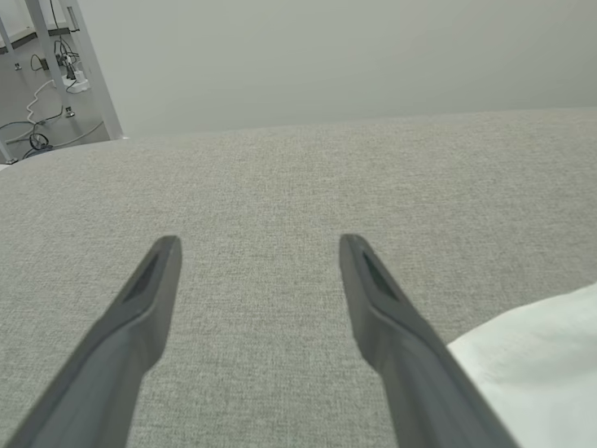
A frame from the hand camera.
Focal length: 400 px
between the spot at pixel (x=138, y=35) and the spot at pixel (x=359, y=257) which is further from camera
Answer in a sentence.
Looking at the spot at pixel (x=138, y=35) and the spot at pixel (x=359, y=257), the one further back is the spot at pixel (x=138, y=35).
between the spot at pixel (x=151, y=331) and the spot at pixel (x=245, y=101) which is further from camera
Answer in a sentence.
Looking at the spot at pixel (x=151, y=331) and the spot at pixel (x=245, y=101), the one further back is the spot at pixel (x=245, y=101).
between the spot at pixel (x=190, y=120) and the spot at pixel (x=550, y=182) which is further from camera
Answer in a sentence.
Looking at the spot at pixel (x=190, y=120) and the spot at pixel (x=550, y=182), the one further back is the spot at pixel (x=190, y=120).
